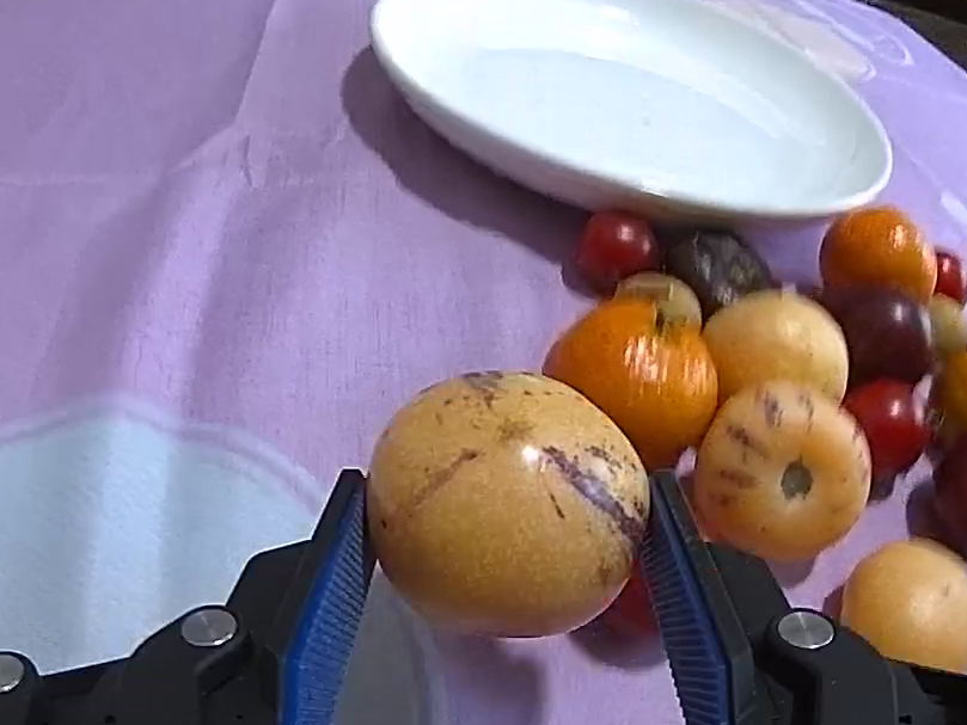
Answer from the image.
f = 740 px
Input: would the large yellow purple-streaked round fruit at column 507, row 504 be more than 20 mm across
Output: yes
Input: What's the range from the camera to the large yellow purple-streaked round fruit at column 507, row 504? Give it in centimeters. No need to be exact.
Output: 10 cm
